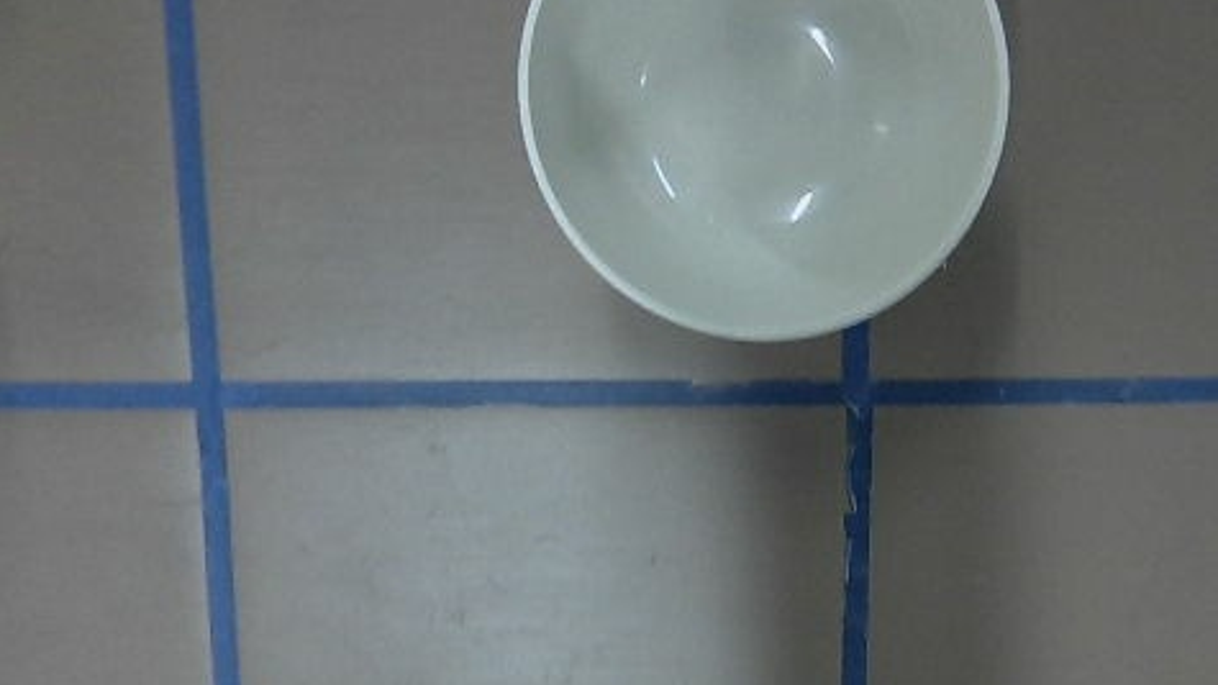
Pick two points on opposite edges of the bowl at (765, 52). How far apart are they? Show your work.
Physical size ≈ 15.1 cm
Edge pixels: (519, 85), (1006, 85)
Apparent size = 1006 - 519 = 487 px
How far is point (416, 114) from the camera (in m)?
0.425
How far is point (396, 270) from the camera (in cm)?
43.3
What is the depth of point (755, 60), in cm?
42.9
